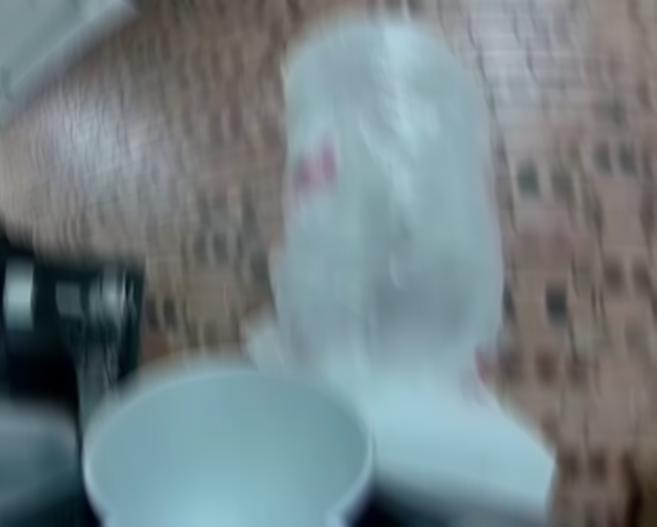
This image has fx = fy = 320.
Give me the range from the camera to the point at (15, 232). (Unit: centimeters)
~110 cm.
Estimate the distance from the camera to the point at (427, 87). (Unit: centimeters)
~31 cm.
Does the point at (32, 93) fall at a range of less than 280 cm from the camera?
Yes.
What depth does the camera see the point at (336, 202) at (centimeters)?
~30 cm.
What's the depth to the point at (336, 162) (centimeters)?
~31 cm.
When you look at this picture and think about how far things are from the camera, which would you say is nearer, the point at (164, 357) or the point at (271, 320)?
The point at (271, 320).
